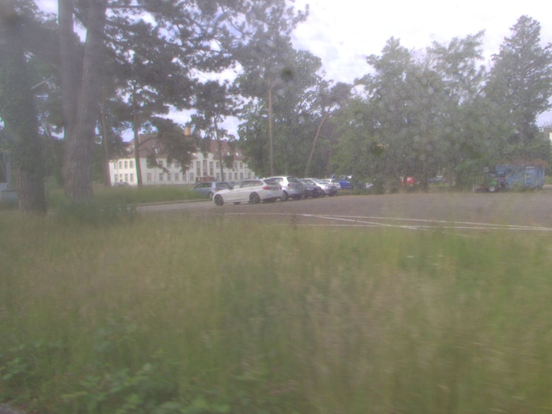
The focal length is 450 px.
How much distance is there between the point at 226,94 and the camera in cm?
1856

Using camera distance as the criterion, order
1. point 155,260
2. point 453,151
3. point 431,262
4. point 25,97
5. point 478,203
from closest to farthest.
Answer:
point 155,260 → point 431,262 → point 25,97 → point 478,203 → point 453,151

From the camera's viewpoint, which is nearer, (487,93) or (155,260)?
(155,260)

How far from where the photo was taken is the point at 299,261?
5.89m

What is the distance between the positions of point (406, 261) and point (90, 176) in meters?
12.3

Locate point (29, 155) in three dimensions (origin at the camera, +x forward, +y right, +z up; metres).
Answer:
(14.69, -7.27, 1.50)

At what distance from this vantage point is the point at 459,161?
29.4 m

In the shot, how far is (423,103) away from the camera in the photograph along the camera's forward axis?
87.3 ft

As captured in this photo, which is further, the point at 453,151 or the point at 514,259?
the point at 453,151

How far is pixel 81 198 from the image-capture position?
1278 cm

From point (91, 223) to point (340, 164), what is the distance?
79.5 ft

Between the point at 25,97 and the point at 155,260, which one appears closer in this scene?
the point at 155,260

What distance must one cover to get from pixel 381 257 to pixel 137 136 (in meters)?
43.0

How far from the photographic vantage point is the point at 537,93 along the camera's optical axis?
72792 millimetres

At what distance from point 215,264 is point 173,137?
3805 cm

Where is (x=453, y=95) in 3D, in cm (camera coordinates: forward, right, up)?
(2858, 1178, 713)

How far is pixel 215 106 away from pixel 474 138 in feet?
50.9

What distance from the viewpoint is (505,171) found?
28174mm

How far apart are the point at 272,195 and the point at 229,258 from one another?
70.5ft

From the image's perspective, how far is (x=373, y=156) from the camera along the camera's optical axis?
1150 inches

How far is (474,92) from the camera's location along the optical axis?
26175 millimetres

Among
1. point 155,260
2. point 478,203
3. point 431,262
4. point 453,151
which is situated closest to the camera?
point 155,260

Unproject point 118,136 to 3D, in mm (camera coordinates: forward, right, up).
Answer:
(81722, -26440, 11585)
